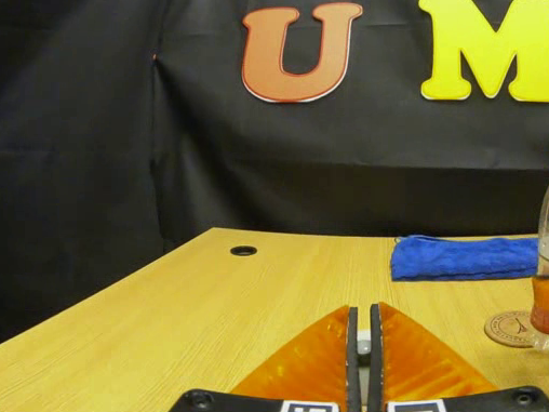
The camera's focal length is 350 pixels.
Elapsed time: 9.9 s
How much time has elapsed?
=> The elapsed time is 9.9 seconds.
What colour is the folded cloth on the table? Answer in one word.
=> Blue
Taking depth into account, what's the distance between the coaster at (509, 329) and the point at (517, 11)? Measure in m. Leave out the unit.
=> 0.738
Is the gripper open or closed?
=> Nearly closed.
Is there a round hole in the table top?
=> Yes, there is.
